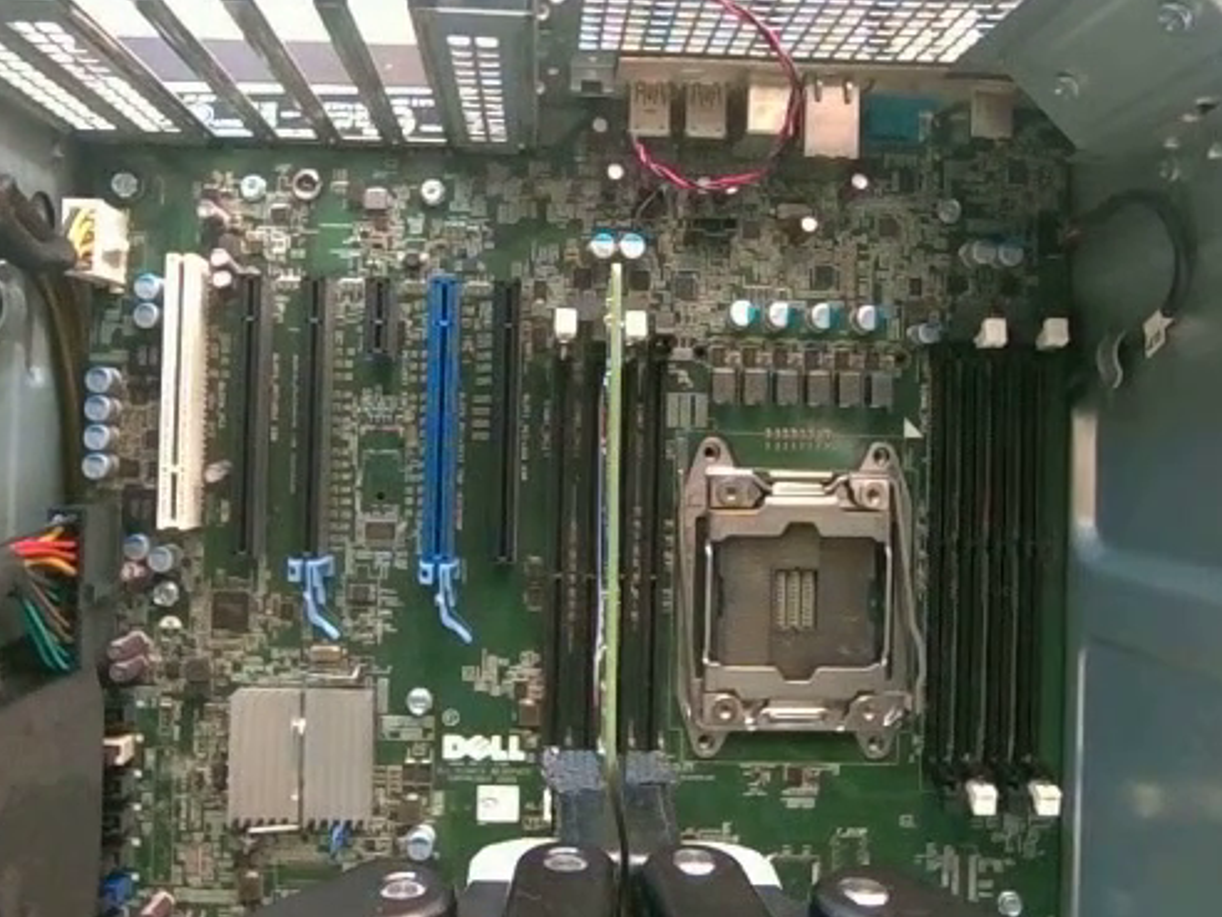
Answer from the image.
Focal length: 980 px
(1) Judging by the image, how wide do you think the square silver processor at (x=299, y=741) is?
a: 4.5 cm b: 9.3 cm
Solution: a
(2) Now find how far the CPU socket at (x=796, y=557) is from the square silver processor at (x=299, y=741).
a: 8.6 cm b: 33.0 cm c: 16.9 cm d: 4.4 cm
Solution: c
